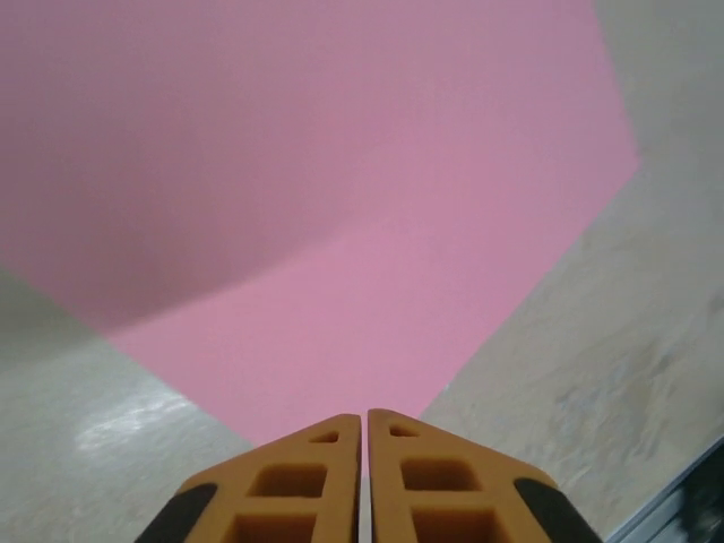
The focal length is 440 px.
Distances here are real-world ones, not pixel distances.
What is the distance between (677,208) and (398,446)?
0.22 m

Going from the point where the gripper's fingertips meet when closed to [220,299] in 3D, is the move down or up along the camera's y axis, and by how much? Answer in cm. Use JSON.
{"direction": "up", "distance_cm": 2.6}

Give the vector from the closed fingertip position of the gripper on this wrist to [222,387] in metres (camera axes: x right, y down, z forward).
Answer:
(-0.041, 0.001, 0.038)

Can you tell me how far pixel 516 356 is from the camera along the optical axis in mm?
192

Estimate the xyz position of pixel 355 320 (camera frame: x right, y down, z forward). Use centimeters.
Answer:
(-0.1, 1.7, 14.8)

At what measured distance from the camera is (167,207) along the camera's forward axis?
11.3 cm

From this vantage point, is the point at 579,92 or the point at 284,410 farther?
the point at 579,92

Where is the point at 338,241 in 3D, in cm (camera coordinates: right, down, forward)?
(-0.6, -0.8, 13.8)

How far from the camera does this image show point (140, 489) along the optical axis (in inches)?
5.04

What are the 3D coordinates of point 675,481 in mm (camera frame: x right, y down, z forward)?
(226, 151, 310)

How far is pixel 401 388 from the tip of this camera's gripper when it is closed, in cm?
7.4

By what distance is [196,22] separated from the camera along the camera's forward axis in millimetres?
105

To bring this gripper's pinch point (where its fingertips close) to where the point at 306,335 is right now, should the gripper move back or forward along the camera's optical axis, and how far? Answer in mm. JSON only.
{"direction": "forward", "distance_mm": 47}

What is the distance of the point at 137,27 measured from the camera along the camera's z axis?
0.10m

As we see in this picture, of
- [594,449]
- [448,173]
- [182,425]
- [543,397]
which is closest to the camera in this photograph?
[182,425]

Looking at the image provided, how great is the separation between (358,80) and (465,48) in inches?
1.62

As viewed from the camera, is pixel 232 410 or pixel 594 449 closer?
pixel 232 410

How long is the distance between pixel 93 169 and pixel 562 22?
0.529 ft

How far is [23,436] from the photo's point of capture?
0.361 feet

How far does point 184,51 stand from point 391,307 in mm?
98

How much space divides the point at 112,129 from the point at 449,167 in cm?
10.1

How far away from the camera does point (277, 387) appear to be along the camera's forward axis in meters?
0.14

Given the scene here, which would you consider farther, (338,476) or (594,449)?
(594,449)

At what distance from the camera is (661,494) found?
30.4cm

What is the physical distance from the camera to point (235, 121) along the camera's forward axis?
115 mm

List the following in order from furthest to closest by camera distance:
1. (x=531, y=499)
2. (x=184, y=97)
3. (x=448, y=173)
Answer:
(x=448, y=173), (x=184, y=97), (x=531, y=499)

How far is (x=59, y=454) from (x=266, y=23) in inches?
4.92
